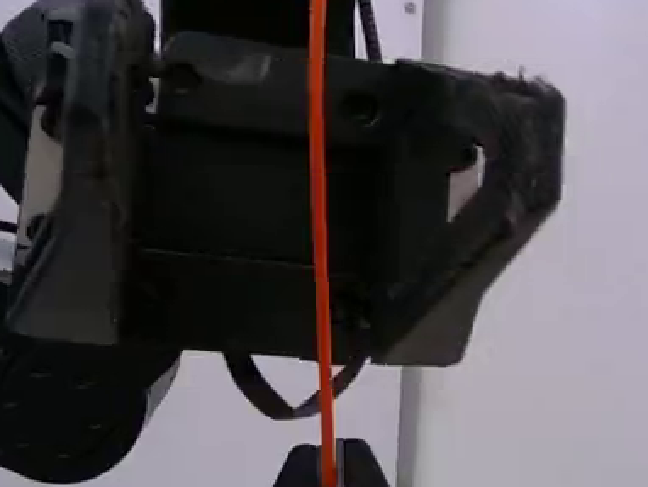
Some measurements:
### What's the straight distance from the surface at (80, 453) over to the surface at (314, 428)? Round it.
Approx. 28 inches

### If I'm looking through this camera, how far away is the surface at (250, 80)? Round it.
Approx. 6 inches

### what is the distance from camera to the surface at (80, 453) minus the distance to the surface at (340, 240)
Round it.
Approx. 2 inches

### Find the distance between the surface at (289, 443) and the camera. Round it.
Approx. 35 inches

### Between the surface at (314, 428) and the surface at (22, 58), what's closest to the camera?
The surface at (22, 58)

